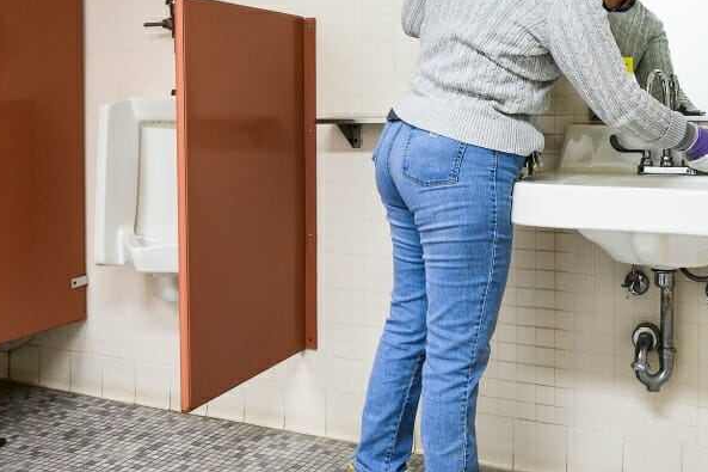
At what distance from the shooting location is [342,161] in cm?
247

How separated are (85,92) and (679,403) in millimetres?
2018

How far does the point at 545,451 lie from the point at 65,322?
1570mm

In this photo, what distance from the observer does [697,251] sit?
1.70m

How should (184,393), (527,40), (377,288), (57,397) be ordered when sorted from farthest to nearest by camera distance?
(57,397) > (377,288) > (184,393) > (527,40)

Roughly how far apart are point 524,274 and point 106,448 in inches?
49.5

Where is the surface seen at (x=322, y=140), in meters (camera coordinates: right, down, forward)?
(-0.09, -0.27, 2.49)

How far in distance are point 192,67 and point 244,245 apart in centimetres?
48

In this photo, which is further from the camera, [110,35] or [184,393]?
[110,35]

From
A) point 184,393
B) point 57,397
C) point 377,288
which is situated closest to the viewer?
point 184,393

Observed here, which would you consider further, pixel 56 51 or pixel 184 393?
pixel 56 51

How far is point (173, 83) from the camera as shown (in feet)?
8.99

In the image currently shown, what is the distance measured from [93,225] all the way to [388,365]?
1359 millimetres

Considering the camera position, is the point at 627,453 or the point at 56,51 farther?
the point at 56,51

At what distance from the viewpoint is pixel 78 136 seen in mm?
2879

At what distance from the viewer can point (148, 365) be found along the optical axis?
286cm

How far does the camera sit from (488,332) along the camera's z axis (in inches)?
71.6

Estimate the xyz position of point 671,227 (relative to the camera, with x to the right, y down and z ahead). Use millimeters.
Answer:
(558, -14, 1521)

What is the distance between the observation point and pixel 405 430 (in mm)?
2039

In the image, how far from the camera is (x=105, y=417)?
110 inches

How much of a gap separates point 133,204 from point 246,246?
0.56 m

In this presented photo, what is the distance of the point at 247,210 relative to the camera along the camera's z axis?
2230mm

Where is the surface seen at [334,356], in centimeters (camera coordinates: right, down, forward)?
(-5, 34, 255)
